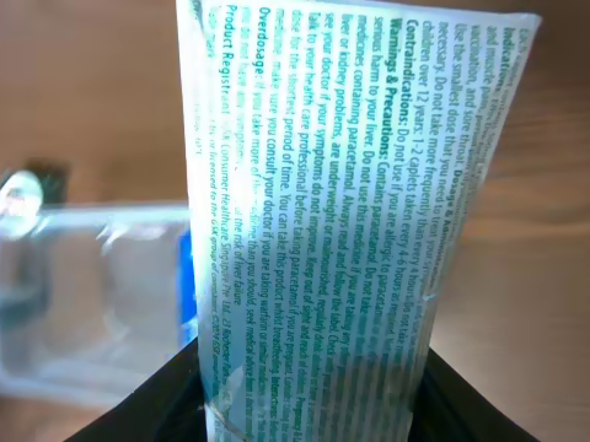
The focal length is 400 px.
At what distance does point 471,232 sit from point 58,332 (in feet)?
1.367

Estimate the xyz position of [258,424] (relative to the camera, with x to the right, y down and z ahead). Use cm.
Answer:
(-0.7, 3.9, 7.6)

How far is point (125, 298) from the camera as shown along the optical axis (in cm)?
39.2

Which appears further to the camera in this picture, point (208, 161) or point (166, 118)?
point (166, 118)

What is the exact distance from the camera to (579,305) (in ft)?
0.855

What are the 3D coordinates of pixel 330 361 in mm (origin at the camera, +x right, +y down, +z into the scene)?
(6, 25, 70)

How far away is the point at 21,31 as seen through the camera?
1.433ft

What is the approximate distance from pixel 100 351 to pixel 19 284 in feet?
0.429

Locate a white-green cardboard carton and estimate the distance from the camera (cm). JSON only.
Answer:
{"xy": [347, 210], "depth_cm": 6.2}

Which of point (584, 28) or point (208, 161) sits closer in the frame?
point (208, 161)

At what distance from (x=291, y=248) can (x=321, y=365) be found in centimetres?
2.3

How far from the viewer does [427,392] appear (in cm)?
7.1

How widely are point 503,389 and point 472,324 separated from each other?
0.162 ft

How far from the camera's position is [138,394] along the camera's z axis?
65mm

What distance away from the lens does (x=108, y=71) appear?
396mm

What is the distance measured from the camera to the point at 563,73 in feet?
0.860

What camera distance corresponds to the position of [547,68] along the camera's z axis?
0.266m

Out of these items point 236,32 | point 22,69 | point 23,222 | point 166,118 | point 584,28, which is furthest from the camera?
point 22,69
